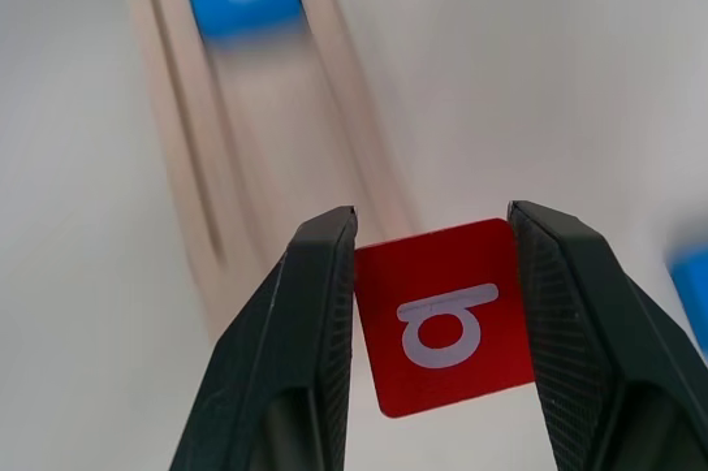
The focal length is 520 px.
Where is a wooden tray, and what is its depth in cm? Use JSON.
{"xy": [273, 141], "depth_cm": 15.7}
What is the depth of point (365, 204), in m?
0.15
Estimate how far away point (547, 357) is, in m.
0.08
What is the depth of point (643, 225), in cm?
15.6
